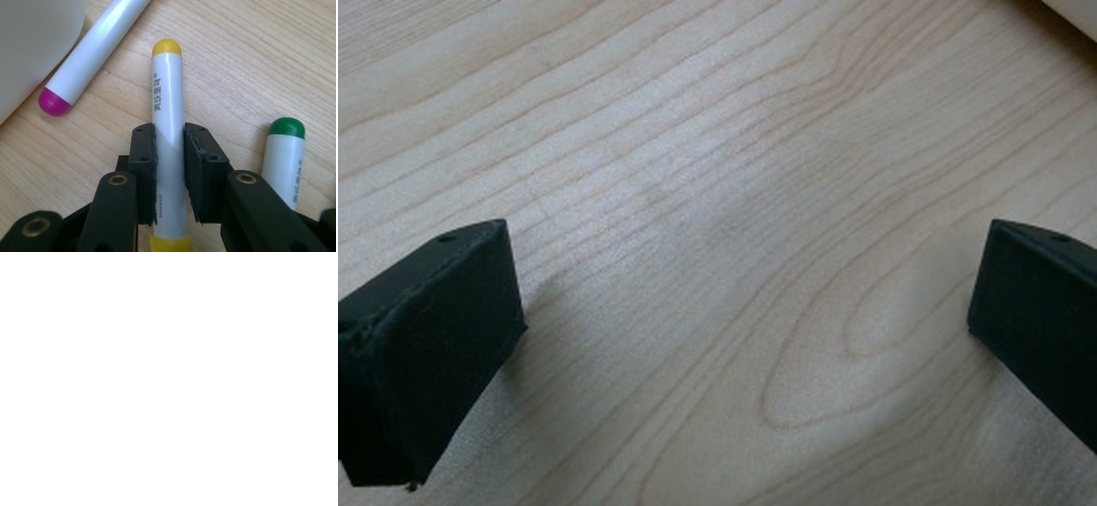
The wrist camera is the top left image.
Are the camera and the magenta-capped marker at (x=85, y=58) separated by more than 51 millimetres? Yes
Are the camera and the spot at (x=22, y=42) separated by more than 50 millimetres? Yes
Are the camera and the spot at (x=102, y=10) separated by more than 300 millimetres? No
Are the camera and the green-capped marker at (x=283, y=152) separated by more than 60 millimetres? Yes
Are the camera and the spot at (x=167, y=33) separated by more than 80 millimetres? Yes
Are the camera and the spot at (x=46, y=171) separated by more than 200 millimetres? No
